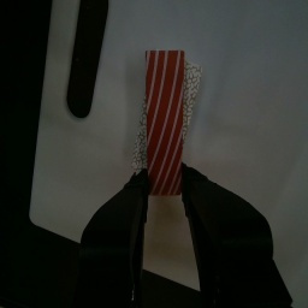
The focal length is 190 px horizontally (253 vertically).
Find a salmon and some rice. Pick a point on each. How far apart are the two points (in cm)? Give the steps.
Salmon: pixel (164, 114), depth ≈ 12.9 cm
Rice: pixel (189, 102), depth ≈ 14.3 cm
Offset across the image ≈ 2.2 cm
Depth offset = 14.3 − 12.9 = 1.4 cm
Straight-line distance = √(offset across the image² + depth offset²) = √(2.2² + 1.4²) = 2.6 cm
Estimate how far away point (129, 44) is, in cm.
15.4
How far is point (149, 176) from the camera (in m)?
0.137
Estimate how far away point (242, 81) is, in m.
0.155
